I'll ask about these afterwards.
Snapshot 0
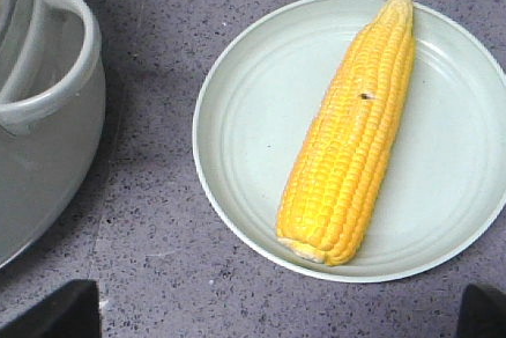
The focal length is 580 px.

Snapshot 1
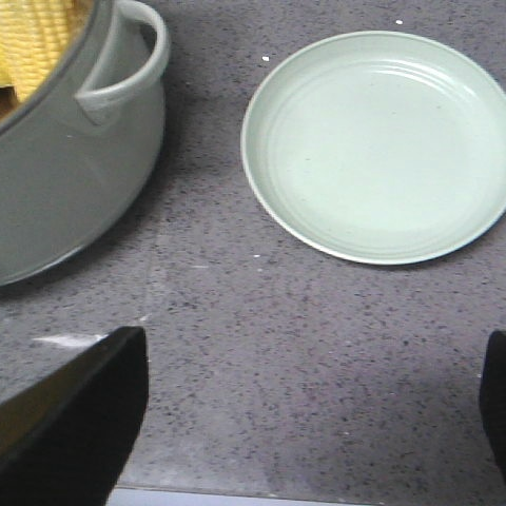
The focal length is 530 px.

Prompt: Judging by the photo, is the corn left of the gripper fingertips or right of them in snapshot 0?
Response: right

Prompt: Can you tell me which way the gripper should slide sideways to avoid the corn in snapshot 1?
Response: right

